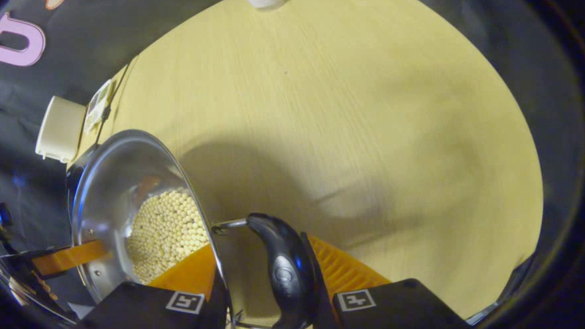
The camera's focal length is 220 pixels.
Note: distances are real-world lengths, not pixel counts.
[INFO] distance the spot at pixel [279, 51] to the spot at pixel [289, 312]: 304mm.
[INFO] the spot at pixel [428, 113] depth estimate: 173mm.
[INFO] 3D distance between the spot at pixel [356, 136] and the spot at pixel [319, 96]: 64mm.
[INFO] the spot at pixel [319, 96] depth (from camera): 215mm.
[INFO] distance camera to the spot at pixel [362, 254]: 169mm.
